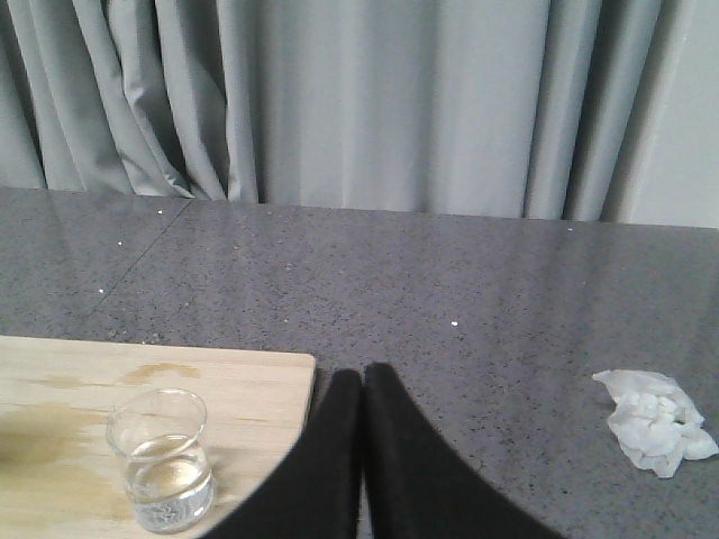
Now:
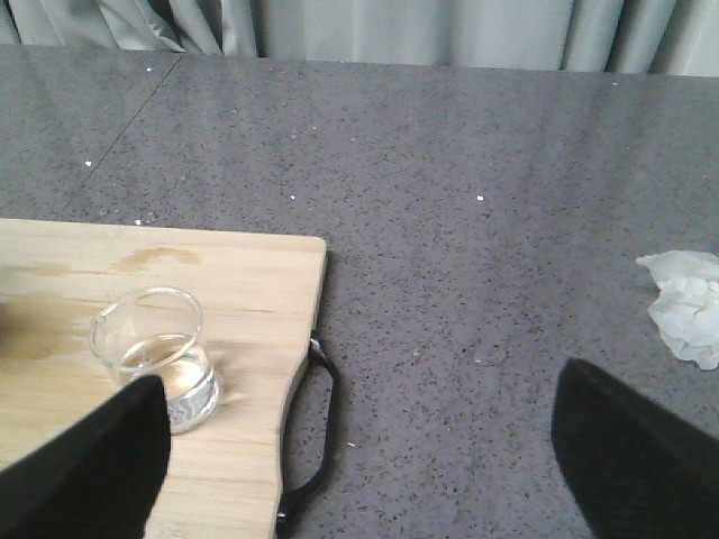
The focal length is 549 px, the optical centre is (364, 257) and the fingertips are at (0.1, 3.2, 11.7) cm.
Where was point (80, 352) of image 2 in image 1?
[85, 456]
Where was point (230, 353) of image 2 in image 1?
[225, 458]
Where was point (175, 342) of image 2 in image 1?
[179, 441]
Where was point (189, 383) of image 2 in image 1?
[187, 482]
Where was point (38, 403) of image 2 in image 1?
[43, 503]
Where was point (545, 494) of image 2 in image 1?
out of view
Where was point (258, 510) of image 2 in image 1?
out of view
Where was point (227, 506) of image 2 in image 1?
out of view
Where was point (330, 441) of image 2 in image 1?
out of view
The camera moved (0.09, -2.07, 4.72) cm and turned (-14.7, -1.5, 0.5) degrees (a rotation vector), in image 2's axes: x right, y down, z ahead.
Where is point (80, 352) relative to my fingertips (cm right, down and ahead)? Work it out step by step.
Match in image 1: (85, 456)
Lens distortion: small
Without the rotation = (85, 456) rotated by (14.7, 1.5, -0.5) degrees = (119, 308)
Shift in y = 308 - 352 = -44 px
Pixels from centre = 308 - 257 = 51 px
Depth = (focal length * move down - pixels from centre * move ahead) / shift = (549 * (-2.07) - 51 * 4.72) / (-44) = (-1136.43 - 240.72) / (-44) = -1377.15 / (-44) = 31.3 cm
Right of the camera ≈ -16.0 cm
Down from the camera ≈ 5.3 cm
Offset = (right, down, depth) - fingertips = (-16.0, 5.3, 31.3) - (0.1, 3.2, 11.7) = (-16.1, 2.1, 19.6) cm
Would the fingertips close on that exact spot? no
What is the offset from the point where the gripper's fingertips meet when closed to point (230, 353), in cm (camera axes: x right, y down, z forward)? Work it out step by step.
Match in image 1: (225, 458)
Lens distortion: small
Without the rotation = (225, 458) rotated by (14.7, 1.5, -0.5) degrees = (249, 309)
Shift in y = 309 - 353 = -44 px
Pixels from centre = 309 - 257 = 52 px
Depth = (focal length * move down - pixels from centre * move ahead) / shift = (549 * (-2.07) - 52 * 4.72) / (-44) = (-1136.43 - 245.44) / (-44) = -1381.87 / (-44) = 31.4 cm
Right of the camera = (x - centre x) * depth / focal length = (230 - 364) * 31.4 / 549 = -7.7 cm
Down from the camera = (y - centre y) * depth / focal length = (353 - 257) * 31.4 / 549 = 5.5 cm
Offset = (right, down, depth) - fingertips = (-7.7, 5.5, 31.4) - (0.1, 3.2, 11.7) = (-7.8, 2.3, 19.7) cm
Would the fingertips close on that exact spot? no
